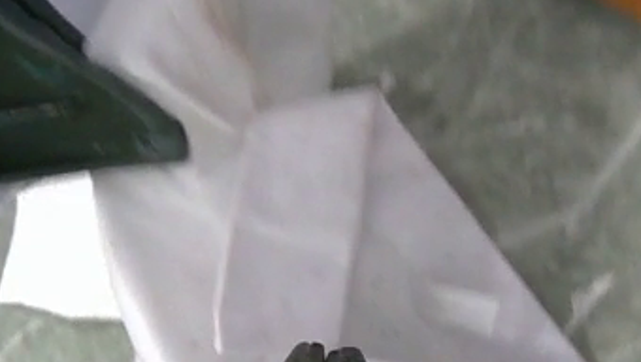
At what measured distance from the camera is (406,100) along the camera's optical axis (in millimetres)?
443

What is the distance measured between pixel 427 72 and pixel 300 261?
0.160 metres

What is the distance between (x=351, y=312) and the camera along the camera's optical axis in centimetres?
33.4

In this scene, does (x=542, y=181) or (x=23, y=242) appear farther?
(x=23, y=242)

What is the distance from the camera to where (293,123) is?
0.327 meters

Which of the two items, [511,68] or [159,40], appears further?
[511,68]

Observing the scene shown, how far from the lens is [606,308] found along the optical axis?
1.066 feet

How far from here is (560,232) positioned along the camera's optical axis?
35.2cm

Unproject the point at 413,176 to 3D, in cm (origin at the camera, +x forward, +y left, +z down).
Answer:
(37.7, -4.3, -0.2)

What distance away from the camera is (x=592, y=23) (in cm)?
37.8

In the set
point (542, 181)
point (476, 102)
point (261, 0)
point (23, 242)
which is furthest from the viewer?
point (23, 242)

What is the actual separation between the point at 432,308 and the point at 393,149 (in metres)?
0.076

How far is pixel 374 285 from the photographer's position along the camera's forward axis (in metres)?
0.345

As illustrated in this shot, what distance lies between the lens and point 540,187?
1.204 ft

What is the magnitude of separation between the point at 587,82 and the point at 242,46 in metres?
0.158

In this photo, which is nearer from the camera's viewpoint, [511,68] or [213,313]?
[213,313]

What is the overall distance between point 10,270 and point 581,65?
0.503m

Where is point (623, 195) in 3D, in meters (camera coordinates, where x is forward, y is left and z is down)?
(0.338, -0.127, 0.006)

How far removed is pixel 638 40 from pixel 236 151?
18.4cm

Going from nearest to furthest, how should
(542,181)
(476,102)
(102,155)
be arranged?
(102,155)
(542,181)
(476,102)

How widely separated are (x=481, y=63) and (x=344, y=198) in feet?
0.416

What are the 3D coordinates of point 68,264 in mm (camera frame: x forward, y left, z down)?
(601, 182, 62)

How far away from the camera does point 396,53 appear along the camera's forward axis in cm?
46.1
